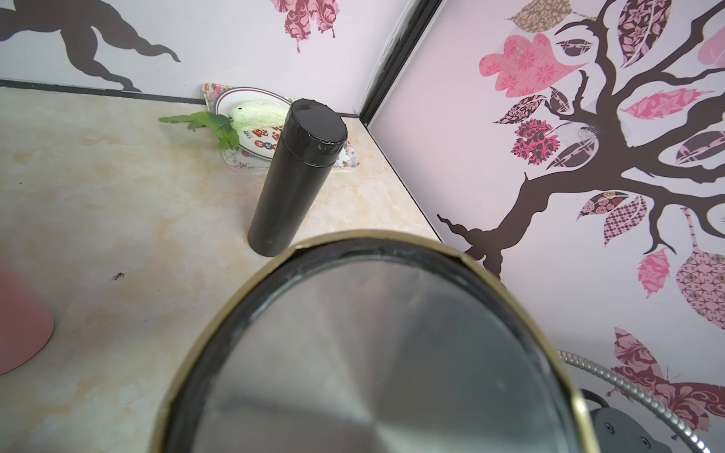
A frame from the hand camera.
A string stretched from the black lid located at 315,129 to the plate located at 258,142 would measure 30.1 centimeters.
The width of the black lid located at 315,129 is 5.7 centimeters.
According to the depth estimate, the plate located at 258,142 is 49.3 centimeters from the camera.
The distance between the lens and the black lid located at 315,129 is 24.6 centimeters.
